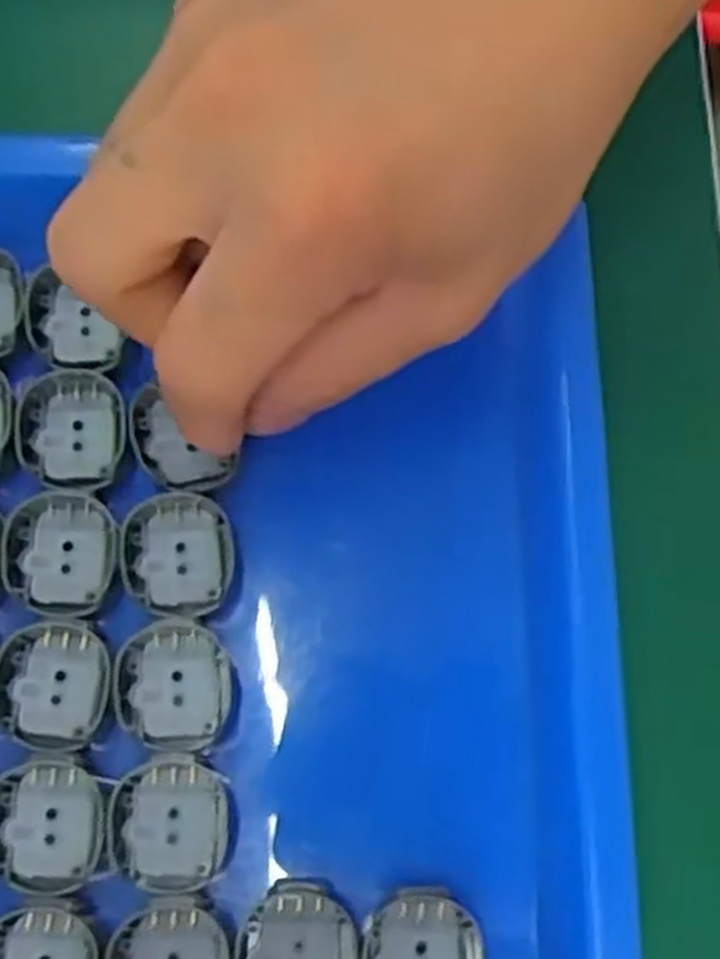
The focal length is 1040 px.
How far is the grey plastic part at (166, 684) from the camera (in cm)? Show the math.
Edge pixels: (174, 618), (174, 750)
True size ~ 2.9 cm
Size in pixels = 750 - 618 = 132 px
Distance = focal length * true size / size in pixels = 1040 * 2.9 / 132 = 22.8 cm
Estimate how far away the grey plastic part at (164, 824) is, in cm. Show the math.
Edge pixels: (171, 756), (171, 894)
True size ~ 3.0 cm
Size in pixels = 894 - 756 = 138 px
Distance = focal length * true size / size in pixels = 1040 * 3.0 / 138 = 22.6 cm
